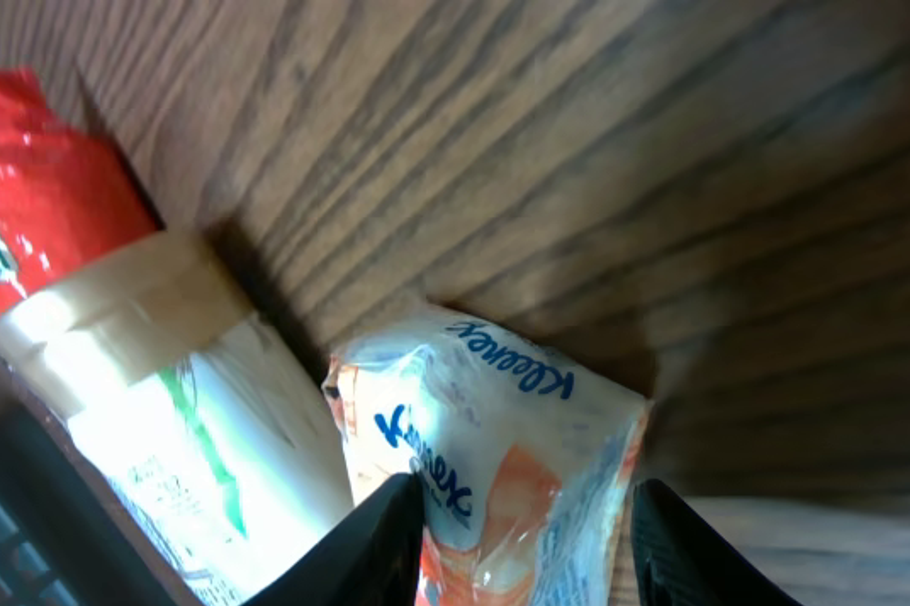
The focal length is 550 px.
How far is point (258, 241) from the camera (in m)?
0.140
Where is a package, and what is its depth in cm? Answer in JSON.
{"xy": [464, 408], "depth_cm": 9.0}
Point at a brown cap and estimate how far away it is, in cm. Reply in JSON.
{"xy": [148, 304], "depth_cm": 12.2}
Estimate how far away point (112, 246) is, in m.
0.152
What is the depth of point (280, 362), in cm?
14.0
